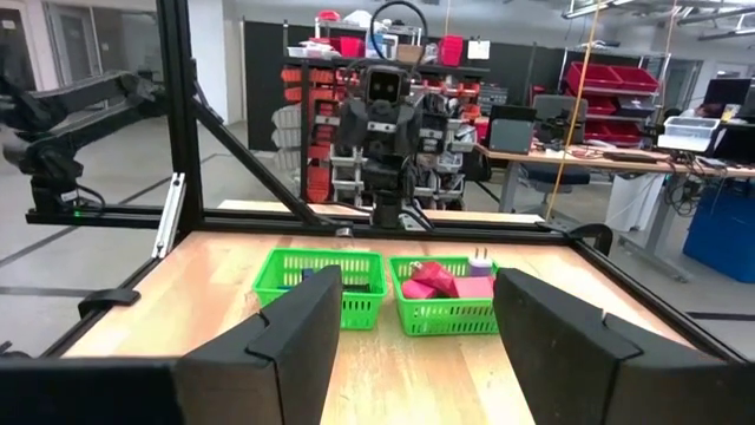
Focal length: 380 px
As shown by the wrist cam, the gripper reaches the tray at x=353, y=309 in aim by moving down.
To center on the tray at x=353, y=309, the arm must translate left.
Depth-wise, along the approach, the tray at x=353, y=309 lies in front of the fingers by 27.7 cm.
